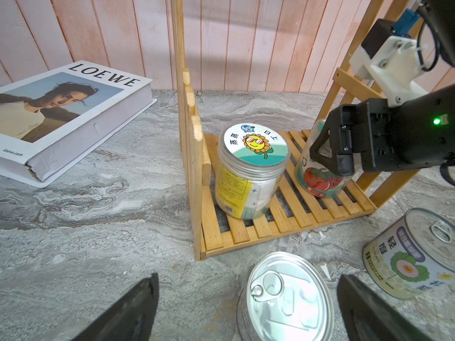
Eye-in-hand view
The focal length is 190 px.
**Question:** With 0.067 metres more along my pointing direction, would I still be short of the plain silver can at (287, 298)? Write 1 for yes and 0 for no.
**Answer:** 0

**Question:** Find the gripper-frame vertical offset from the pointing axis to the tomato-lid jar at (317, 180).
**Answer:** The TCP, moving up or down in the gripper's own frame to center on the tomato-lid jar at (317, 180), needs to go 4.5 centimetres down.

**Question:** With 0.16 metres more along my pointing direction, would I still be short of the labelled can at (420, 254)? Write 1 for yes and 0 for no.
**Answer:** 0

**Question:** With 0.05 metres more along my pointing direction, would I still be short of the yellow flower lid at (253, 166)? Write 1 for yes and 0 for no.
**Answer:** 1

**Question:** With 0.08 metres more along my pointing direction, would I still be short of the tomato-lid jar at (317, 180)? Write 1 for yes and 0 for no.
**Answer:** 1

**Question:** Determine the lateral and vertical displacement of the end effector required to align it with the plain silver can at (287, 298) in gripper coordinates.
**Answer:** To line the gripper up with the plain silver can at (287, 298) in its own frame, it should move 3.3 centimetres to the right and 7.1 centimetres down.

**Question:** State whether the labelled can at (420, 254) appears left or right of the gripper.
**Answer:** Right, that's it.

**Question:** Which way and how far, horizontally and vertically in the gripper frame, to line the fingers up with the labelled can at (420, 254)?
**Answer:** In the end effector's frame, pointing the fingers straight at the labelled can at (420, 254) calls for a shift of 17.7 centimetres to the right and 6.9 centimetres down.

